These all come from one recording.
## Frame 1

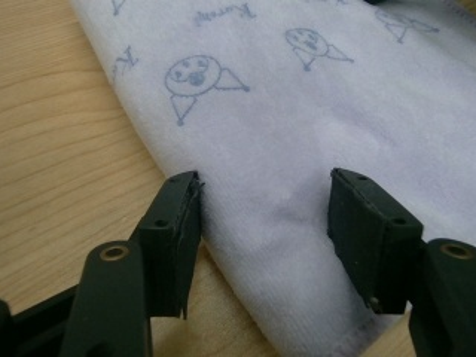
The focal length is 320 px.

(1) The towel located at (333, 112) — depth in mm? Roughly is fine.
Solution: 115
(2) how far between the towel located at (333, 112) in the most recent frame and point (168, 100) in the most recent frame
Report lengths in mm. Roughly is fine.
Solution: 58
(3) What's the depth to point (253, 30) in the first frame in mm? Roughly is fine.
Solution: 125
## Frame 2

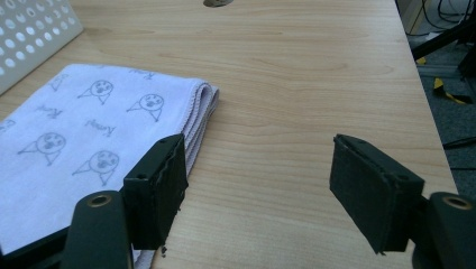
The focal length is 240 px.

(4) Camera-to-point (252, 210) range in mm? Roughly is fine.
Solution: 158
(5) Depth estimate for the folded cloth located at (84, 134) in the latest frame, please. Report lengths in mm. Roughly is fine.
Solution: 183
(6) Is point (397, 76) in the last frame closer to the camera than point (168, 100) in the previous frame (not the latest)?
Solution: Nope
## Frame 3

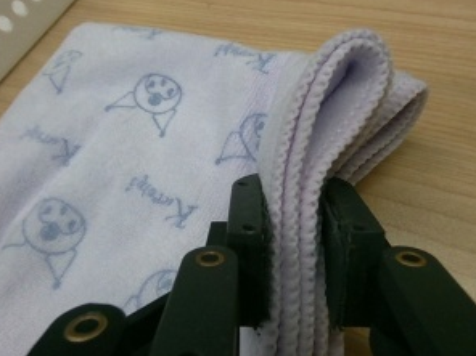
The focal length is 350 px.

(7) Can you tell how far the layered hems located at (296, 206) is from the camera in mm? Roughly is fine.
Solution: 80
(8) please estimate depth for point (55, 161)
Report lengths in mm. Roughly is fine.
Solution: 133
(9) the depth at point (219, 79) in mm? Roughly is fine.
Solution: 125
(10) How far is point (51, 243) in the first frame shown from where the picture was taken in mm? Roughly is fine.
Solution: 114
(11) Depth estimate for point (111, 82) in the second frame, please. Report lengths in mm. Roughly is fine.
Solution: 214
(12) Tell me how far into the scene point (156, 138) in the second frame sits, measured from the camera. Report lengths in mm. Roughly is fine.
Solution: 176
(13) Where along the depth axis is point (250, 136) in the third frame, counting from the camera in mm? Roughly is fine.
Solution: 113
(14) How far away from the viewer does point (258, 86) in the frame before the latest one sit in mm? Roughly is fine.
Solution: 238
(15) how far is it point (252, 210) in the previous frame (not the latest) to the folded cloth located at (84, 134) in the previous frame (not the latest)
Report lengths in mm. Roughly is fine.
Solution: 137
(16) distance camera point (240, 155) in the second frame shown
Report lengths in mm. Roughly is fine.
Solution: 187
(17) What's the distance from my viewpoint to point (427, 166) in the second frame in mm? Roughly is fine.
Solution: 165
